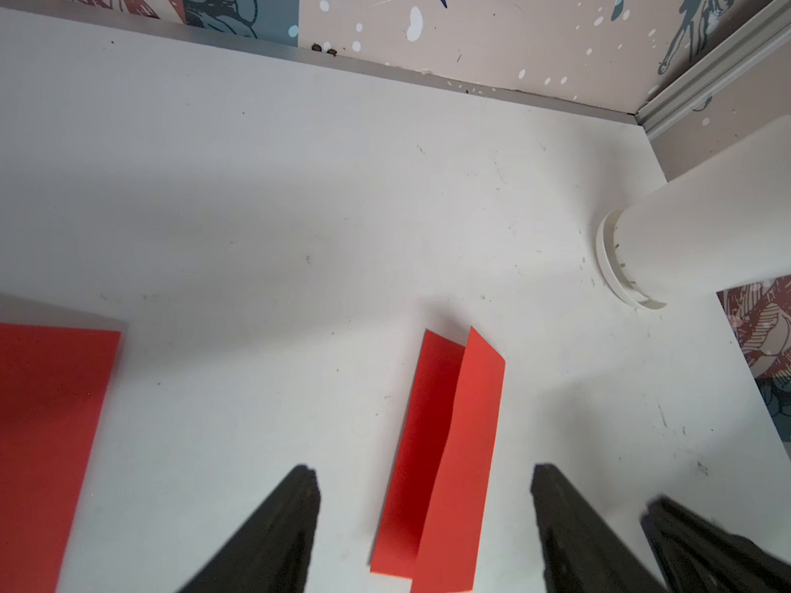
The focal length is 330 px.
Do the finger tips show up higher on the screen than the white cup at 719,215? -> No
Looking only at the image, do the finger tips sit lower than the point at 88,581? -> No
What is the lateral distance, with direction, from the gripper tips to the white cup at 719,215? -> Right 24.0 centimetres
